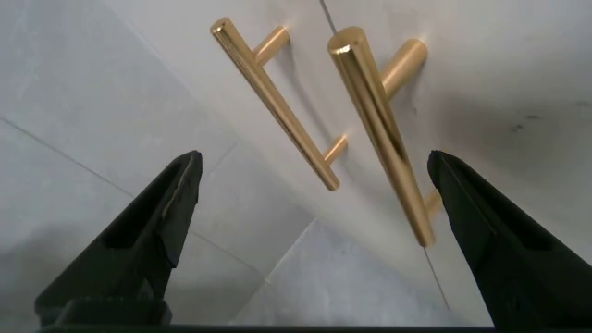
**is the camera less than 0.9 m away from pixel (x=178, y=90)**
Yes.

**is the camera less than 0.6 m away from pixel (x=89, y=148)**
Yes.

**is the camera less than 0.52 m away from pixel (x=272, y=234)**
No.

